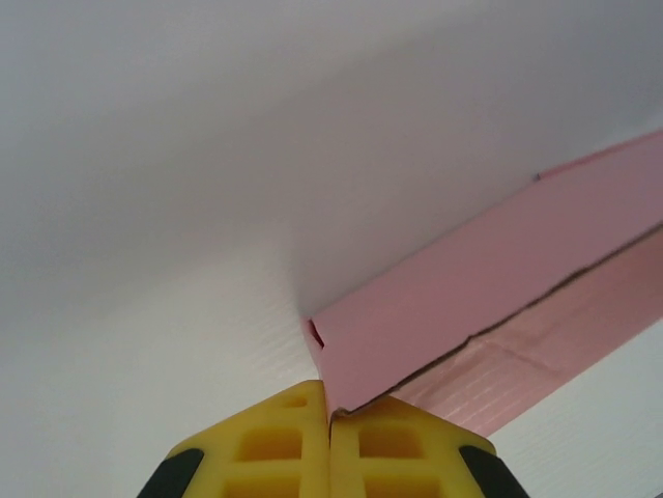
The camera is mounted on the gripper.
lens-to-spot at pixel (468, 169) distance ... 217 millimetres
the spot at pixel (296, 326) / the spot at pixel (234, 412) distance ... 55 millimetres
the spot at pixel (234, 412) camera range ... 209 millimetres
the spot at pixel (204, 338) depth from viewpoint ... 208 millimetres
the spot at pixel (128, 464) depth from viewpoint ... 205 millimetres
